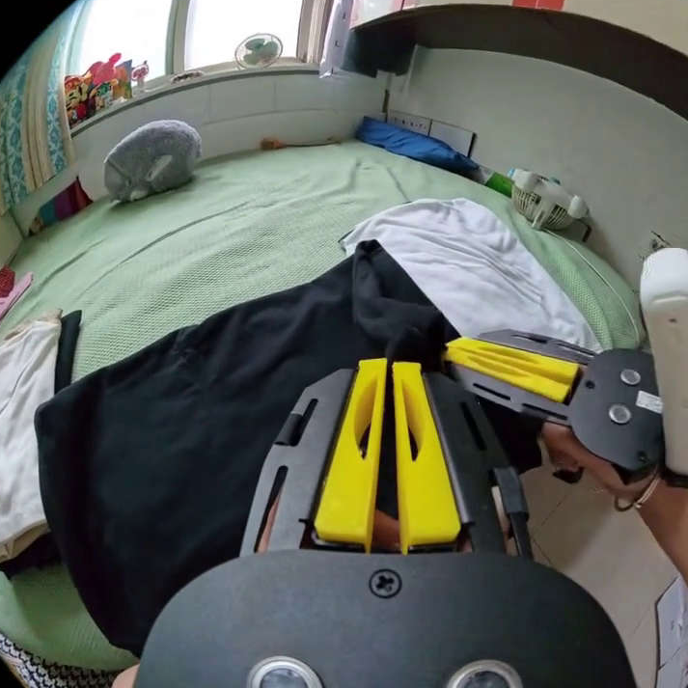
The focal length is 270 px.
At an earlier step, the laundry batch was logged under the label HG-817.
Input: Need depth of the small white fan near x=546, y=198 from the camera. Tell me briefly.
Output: 751 millimeters.
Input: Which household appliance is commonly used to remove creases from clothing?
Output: An iron
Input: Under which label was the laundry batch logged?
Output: HG-817
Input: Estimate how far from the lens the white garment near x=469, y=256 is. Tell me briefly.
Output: The camera is 438 millimeters from the white garment near x=469, y=256.
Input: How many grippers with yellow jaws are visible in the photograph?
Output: Two grippers with yellow jaws are visible.
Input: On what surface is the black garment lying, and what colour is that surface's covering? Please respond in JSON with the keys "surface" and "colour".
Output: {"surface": "bed", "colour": "green"}
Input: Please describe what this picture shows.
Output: Two grippers with yellow jaws are positioned at a black garment on a bed, with pale clothing nearby and toys along the windowsill behind.
